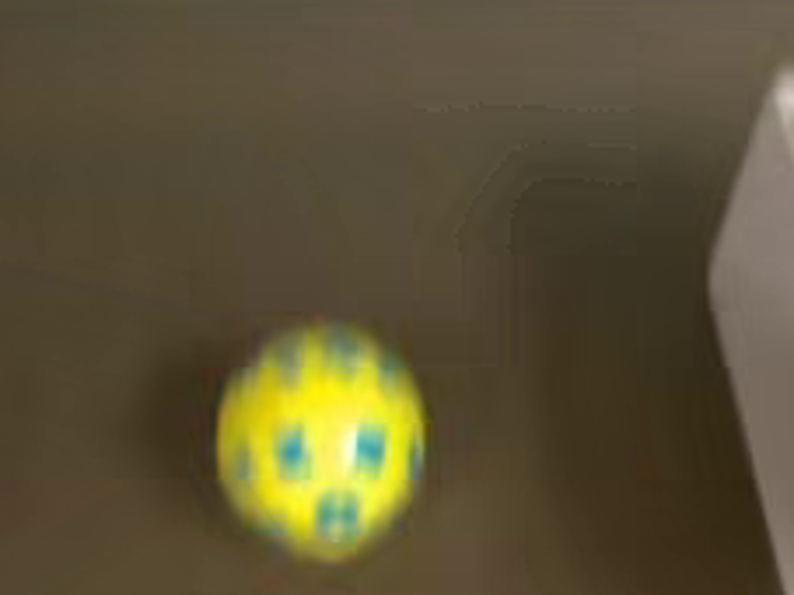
the yellow ball grip opening (millimetres):
67
the yellow ball depth from viewpoint (millimetres):
335
